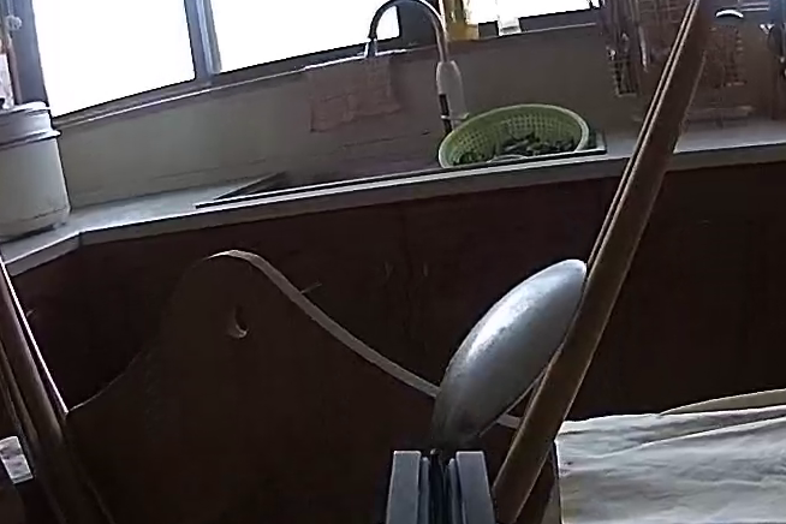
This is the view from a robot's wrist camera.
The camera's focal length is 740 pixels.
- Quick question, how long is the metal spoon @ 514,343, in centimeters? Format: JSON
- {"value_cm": 4.0}
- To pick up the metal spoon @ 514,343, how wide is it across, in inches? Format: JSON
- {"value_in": 0.6}
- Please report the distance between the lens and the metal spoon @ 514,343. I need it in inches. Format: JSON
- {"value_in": 4.8}
